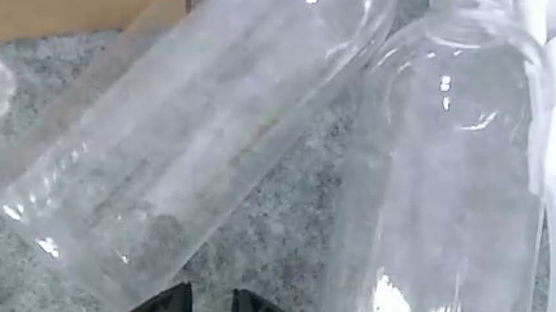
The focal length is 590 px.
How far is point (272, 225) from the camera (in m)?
0.14
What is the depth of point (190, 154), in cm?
14.7
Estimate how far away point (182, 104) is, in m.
0.15
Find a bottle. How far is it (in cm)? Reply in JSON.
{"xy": [425, 298], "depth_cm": 14.4}
